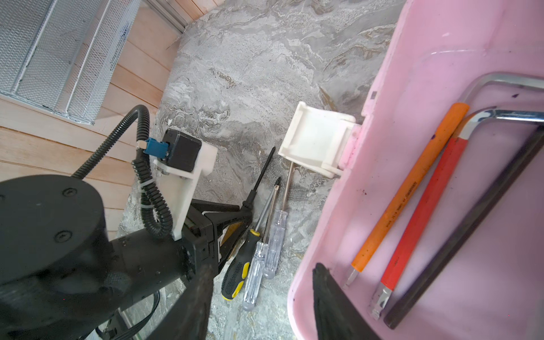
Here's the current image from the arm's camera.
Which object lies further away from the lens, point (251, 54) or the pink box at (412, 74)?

point (251, 54)

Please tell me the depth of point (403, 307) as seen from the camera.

approximately 14.8 cm

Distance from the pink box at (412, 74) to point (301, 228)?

approximately 19.0 cm

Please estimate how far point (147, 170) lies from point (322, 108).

approximately 20.8 cm

